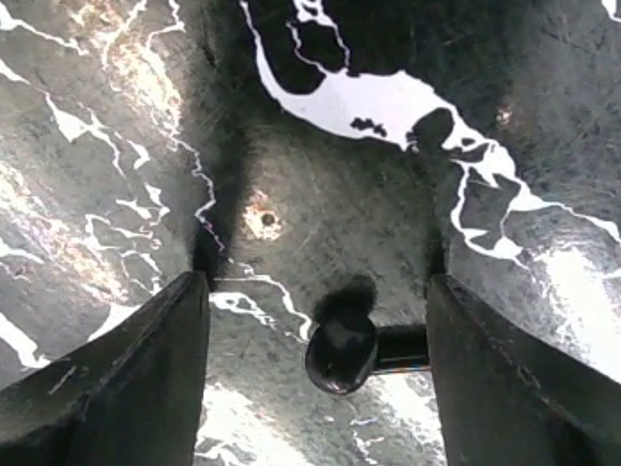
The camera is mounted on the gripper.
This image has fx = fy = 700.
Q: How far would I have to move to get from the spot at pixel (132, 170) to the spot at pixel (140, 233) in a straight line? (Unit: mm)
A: 15 millimeters
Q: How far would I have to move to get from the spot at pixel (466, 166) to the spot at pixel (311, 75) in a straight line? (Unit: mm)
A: 35 millimeters
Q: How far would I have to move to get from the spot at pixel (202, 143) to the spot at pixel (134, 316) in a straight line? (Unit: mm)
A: 35 millimeters
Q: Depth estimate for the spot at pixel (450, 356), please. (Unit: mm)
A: 122 millimeters
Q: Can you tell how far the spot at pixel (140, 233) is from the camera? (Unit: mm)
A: 146 millimeters
